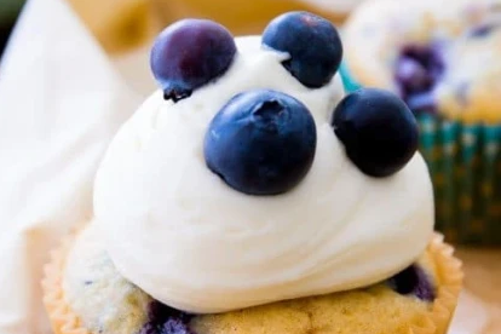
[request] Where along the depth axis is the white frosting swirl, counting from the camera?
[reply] 23.8 centimeters
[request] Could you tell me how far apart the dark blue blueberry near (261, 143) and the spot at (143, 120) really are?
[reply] 3.1 centimeters
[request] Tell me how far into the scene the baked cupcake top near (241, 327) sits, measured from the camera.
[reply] 24.4 centimeters
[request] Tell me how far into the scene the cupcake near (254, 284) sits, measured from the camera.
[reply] 24.0 centimeters
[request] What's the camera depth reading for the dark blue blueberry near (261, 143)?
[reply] 23.2 centimeters
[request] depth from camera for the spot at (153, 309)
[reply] 25.1 centimeters
